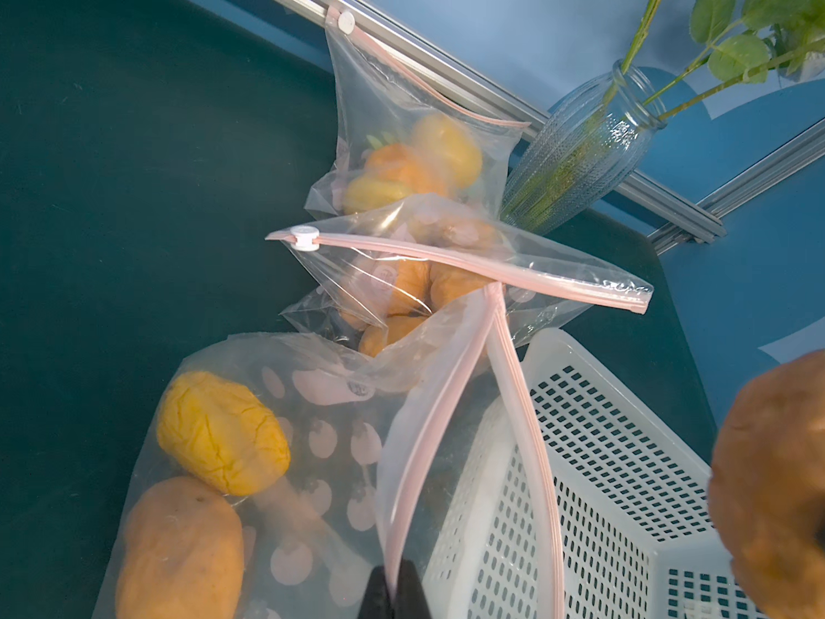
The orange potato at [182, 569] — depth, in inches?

about 7.0 inches

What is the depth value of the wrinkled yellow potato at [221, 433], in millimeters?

about 199 millimeters

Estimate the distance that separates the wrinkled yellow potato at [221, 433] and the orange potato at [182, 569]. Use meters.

about 0.061 meters

